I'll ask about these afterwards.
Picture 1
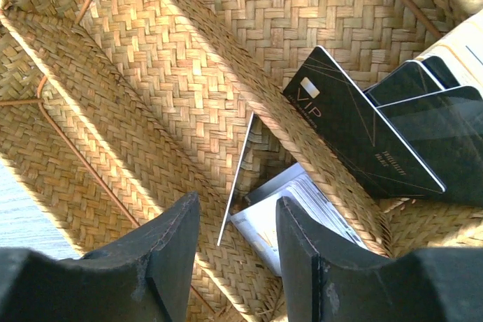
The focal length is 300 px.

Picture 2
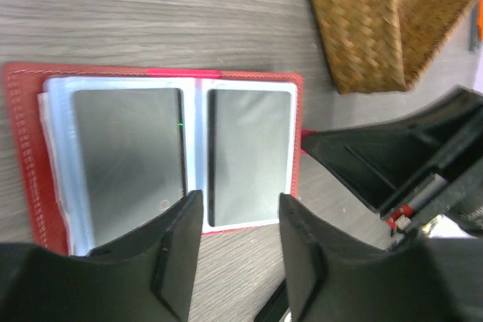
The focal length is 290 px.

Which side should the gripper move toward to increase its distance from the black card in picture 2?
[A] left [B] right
B
